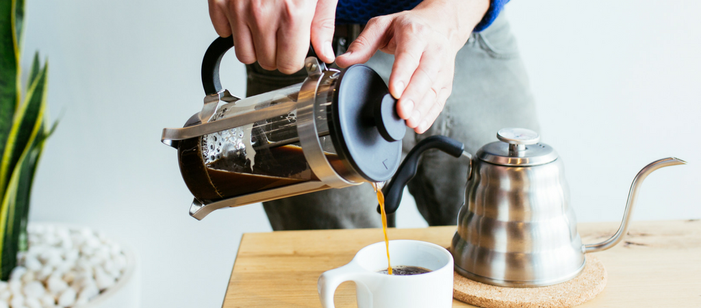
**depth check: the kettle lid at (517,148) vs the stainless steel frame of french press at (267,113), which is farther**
kettle lid

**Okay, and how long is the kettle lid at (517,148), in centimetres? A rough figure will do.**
9

